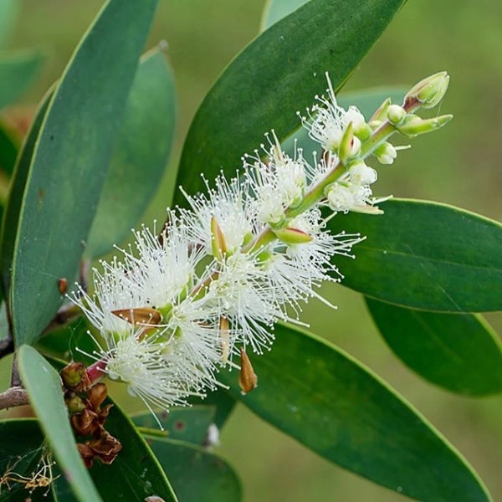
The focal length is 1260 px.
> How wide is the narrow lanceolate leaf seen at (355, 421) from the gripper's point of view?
about 18 mm
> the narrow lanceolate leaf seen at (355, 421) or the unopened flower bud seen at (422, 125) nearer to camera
the unopened flower bud
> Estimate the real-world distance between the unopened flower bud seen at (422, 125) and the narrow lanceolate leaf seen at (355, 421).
about 74 mm
